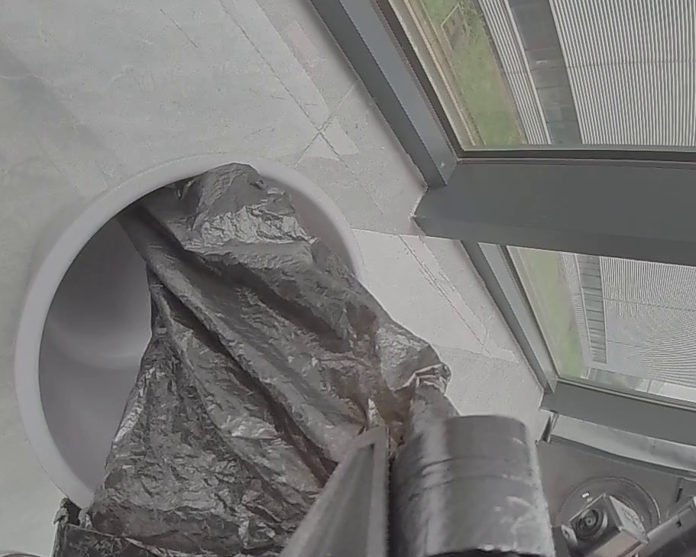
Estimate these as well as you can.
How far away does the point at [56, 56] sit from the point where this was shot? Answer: Roughly 28.9 centimeters.
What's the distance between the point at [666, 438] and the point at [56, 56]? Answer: Roughly 214.0 centimeters.
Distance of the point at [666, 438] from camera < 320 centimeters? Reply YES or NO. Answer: YES.
